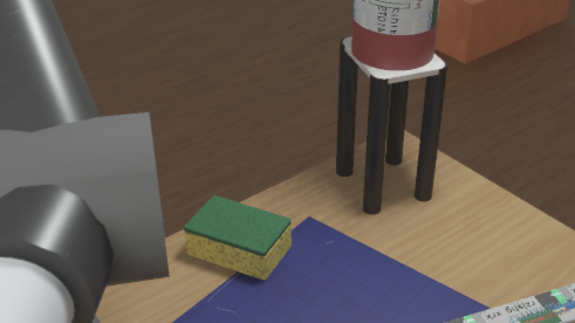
please estimate depth for the sponge at (238, 236)
813 mm or so.
Estimate how far from the lens the point at (520, 311) is.
Its depth is about 721 mm.
Say the depth of the point at (272, 262).
818 mm from the camera.
The point at (60, 303) vs the point at (385, 104): is the first one nearer the camera?
yes
Say how far the point at (520, 311) is from the sponge at (238, 236).
Best guess: 284 mm.
